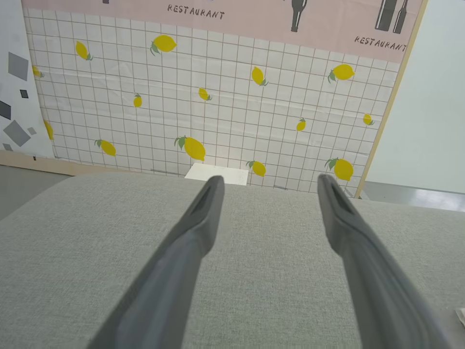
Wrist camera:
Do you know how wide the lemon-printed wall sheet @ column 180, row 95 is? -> About 47.3 cm across.
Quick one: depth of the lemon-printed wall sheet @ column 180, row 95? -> Roughly 82.0 cm from the viewpoint.
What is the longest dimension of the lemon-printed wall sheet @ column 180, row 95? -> Looks like 123.5 cm.
